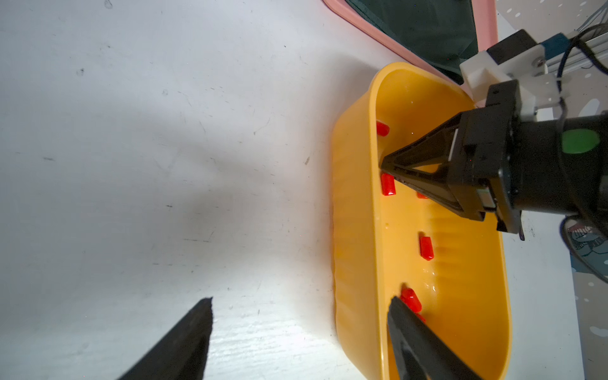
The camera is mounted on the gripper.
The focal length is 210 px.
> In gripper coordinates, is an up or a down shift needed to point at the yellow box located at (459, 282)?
down
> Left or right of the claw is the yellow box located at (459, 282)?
right
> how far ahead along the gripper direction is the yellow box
9.4 cm
